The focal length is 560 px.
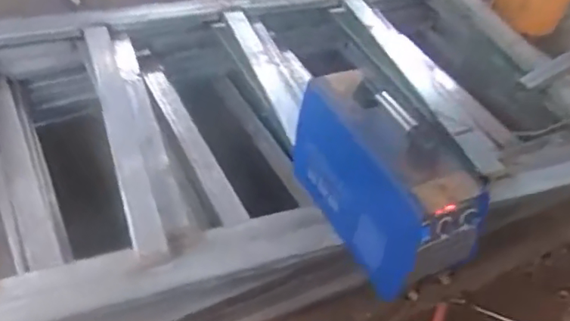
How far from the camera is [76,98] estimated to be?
142.0 cm

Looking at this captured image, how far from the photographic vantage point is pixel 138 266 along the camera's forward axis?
39.75 inches

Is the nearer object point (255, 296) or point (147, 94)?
point (255, 296)

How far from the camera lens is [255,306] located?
1161 mm

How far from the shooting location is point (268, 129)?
1.591 metres

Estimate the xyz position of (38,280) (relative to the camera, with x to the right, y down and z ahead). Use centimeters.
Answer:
(-44.5, 21.6, 100.9)

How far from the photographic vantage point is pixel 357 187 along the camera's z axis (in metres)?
0.976

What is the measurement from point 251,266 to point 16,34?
95.4 cm

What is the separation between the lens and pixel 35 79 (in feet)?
4.763

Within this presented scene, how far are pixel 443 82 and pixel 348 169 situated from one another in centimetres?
84.0

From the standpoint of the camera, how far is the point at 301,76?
4.858 feet

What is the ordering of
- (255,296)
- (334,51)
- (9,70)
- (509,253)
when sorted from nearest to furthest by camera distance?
1. (255,296)
2. (9,70)
3. (509,253)
4. (334,51)

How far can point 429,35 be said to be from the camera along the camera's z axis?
2.080m

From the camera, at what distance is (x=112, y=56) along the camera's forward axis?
54.41 inches

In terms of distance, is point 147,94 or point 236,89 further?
point 236,89

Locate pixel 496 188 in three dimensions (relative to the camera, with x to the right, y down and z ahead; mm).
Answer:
(454, 61, 1202)

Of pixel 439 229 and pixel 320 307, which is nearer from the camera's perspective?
pixel 439 229

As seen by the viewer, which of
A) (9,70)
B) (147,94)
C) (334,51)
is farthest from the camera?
(334,51)

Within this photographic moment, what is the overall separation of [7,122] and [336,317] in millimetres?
915

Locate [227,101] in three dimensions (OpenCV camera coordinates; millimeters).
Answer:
(-175, -177, 1689)

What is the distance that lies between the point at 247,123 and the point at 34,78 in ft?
1.935

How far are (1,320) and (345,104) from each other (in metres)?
0.686

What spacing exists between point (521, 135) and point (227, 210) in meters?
0.783
